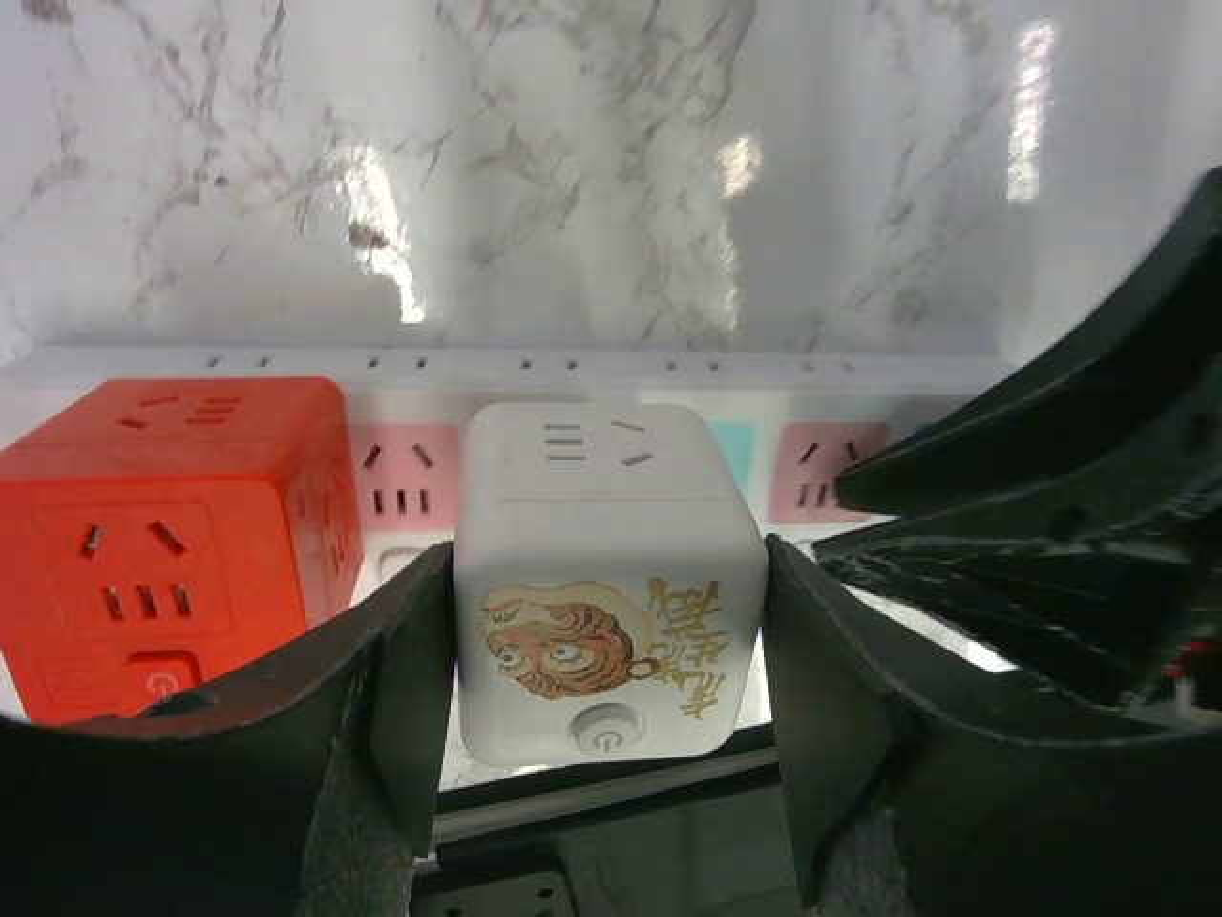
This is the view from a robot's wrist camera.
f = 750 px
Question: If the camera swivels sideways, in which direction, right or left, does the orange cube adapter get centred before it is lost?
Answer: Left.

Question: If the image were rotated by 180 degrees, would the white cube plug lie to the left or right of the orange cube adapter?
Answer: Left.

